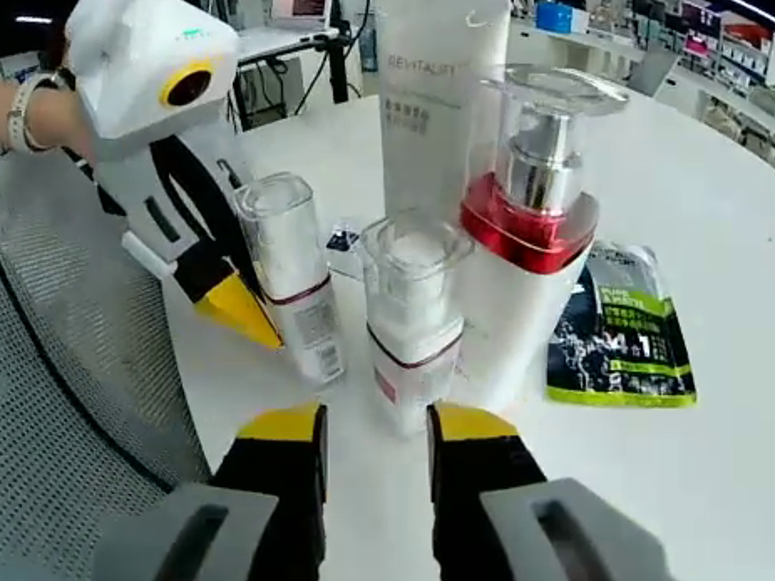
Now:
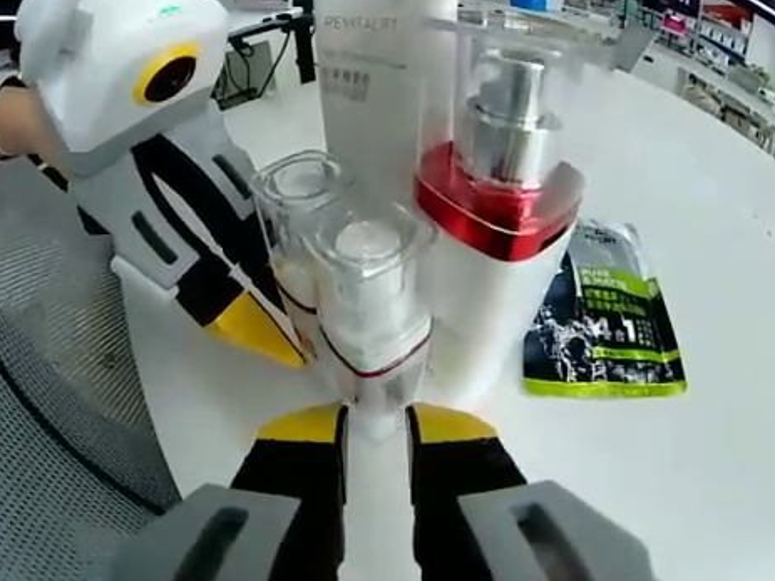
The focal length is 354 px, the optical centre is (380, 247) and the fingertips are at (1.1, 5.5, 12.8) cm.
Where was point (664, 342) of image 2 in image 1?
[676, 357]
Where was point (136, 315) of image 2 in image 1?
[173, 314]
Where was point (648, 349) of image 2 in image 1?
[662, 363]
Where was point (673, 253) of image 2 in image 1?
[689, 271]
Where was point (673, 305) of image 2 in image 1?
[687, 324]
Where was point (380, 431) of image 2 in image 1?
[409, 425]
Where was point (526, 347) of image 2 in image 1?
[549, 357]
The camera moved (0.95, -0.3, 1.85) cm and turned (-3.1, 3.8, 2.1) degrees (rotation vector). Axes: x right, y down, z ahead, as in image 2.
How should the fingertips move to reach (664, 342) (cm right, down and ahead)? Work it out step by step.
Same point in image 1: (676, 357)
Lens distortion: too large to triangulate
Estimated depth ~ 16.8 cm
Right of the camera ~ 18.5 cm
Down from the camera ~ 6.2 cm
From the fingertips = (right, down, depth) - fingertips = (18.5, 6.2, 16.8) - (1.1, 5.5, 12.8) = (17.4, 0.7, 4.0) cm
Is that point where the fingertips would close? no
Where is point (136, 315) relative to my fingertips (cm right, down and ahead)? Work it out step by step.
Same point in image 1: (173, 314)
Lens distortion: too large to triangulate
Estimated depth ~ 20.4 cm
Right of the camera ~ -17.3 cm
Down from the camera ~ 4.8 cm
From the fingertips = (right, down, depth) - fingertips = (-17.3, 4.8, 20.4) - (1.1, 5.5, 12.8) = (-18.4, -0.7, 7.6) cm
Is that point where the fingertips would close? no
